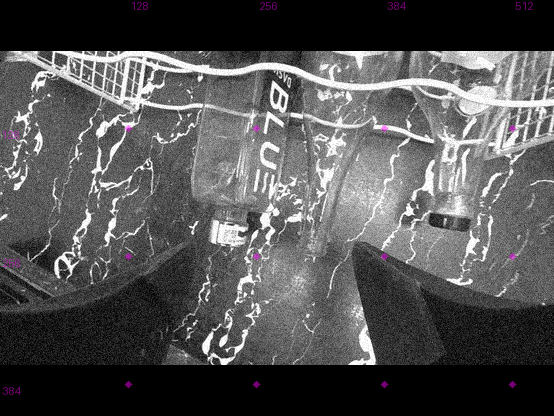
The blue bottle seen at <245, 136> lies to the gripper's left.
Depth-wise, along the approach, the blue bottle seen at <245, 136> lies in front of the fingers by 108 millimeters.
